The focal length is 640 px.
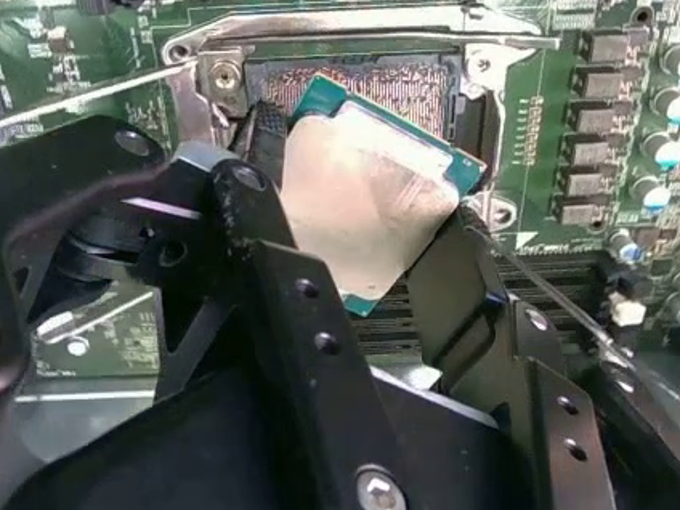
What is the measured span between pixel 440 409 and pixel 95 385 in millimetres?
179

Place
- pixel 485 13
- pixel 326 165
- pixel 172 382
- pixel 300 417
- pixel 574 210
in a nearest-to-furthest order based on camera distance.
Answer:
pixel 300 417 < pixel 172 382 < pixel 326 165 < pixel 485 13 < pixel 574 210

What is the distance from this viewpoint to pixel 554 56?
0.176 metres

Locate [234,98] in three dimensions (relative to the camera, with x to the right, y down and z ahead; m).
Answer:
(-0.029, -0.043, 0.173)

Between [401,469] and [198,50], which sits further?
[198,50]

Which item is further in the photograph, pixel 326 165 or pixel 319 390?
pixel 326 165

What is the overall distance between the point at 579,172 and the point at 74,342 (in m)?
0.179

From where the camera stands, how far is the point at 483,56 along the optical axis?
168 mm

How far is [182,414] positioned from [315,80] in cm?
8.2

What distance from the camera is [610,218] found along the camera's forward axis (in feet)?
0.680

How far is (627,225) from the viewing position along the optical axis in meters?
0.209

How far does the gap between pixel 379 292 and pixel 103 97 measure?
0.311 feet

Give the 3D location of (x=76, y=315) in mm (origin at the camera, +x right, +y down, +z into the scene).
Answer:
(-91, 21, 218)

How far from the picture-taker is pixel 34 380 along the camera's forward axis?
0.764 ft

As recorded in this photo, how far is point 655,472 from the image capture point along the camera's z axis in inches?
3.96

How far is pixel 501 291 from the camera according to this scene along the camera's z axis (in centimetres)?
12.8

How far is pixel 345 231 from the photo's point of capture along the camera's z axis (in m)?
0.148

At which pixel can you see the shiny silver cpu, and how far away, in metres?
[361,186], 0.141 metres
